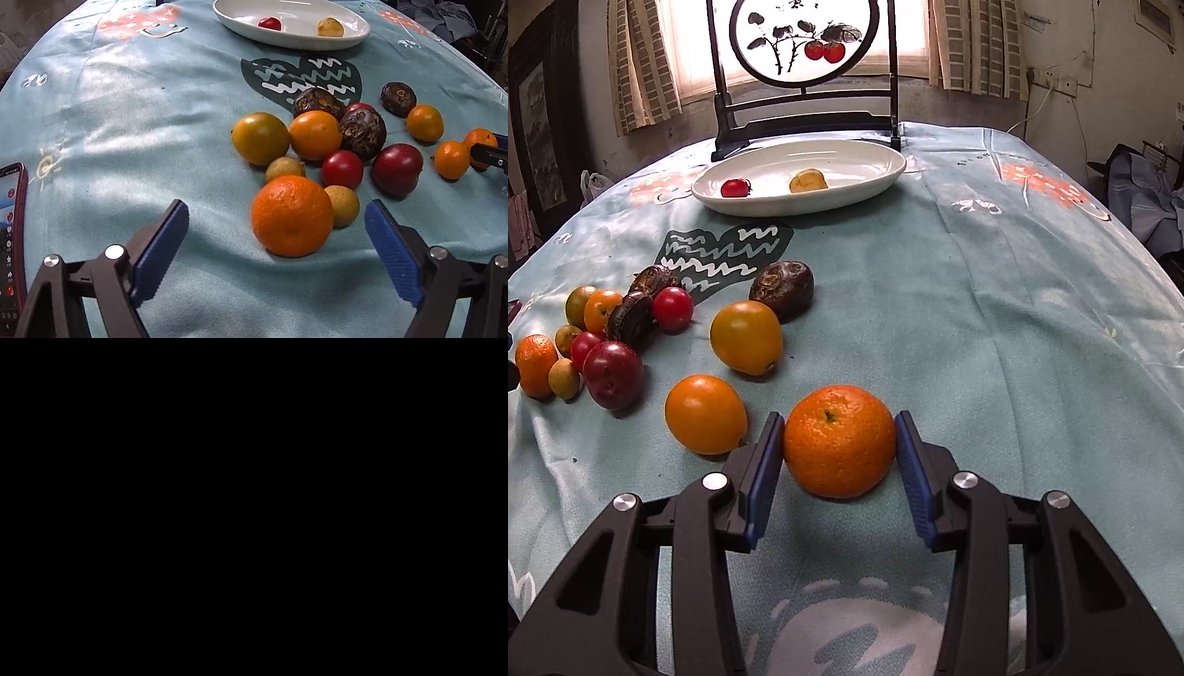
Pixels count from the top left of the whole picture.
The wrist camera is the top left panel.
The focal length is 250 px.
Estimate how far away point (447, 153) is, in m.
0.182
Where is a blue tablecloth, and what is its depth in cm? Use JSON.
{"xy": [122, 103], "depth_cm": 21.3}
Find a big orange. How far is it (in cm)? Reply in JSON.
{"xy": [292, 216], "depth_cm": 11.8}
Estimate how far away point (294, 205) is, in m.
0.120
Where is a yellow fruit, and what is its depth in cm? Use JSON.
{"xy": [329, 27], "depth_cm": 32.5}
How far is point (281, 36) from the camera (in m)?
0.281
